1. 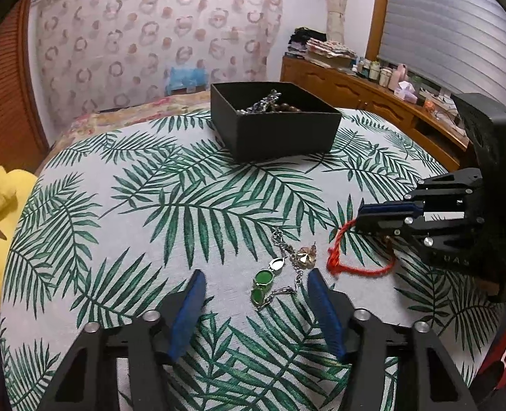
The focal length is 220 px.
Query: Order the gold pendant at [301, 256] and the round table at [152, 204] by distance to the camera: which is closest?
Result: The nearer one is the gold pendant.
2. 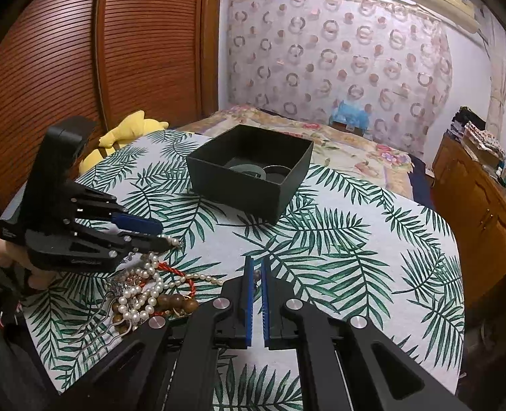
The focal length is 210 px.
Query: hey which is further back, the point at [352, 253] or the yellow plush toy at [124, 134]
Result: I'd go with the yellow plush toy at [124, 134].
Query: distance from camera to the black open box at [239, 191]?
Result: About 233 mm.
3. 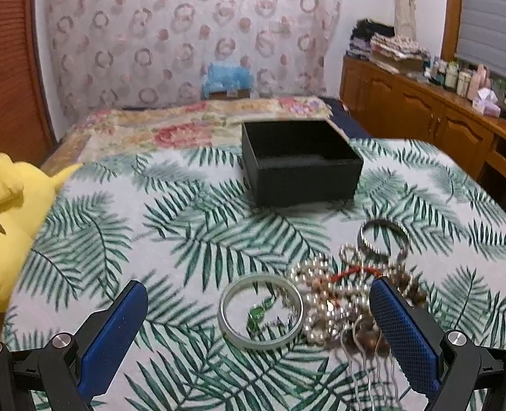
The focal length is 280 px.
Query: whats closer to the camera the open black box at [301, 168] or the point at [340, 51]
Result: The open black box at [301, 168] is the nearer one.
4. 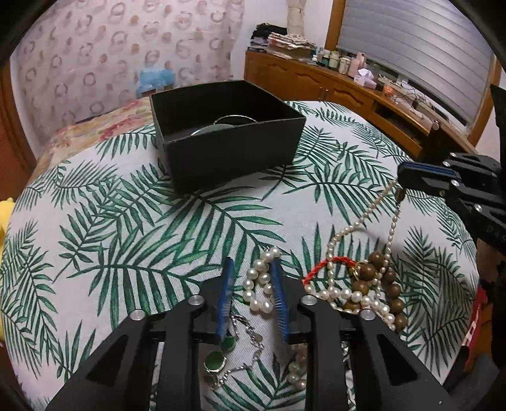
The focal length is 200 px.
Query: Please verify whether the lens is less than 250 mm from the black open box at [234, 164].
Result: Yep
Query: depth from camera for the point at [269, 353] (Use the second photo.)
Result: Roughly 133 mm.
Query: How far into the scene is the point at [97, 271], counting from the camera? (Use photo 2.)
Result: Around 118 mm.
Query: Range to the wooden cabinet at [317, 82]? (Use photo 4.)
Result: Roughly 1150 mm.
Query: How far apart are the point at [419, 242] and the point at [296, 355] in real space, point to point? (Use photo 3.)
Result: 198 mm
